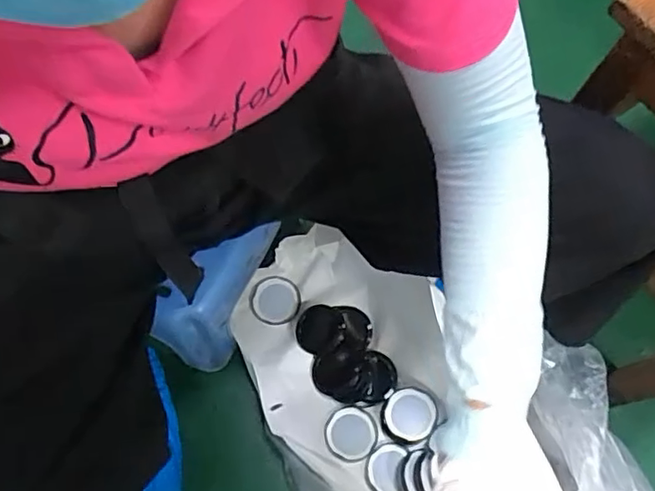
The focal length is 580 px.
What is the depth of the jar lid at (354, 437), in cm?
73.9
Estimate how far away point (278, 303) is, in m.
0.789
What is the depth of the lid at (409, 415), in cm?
73.9
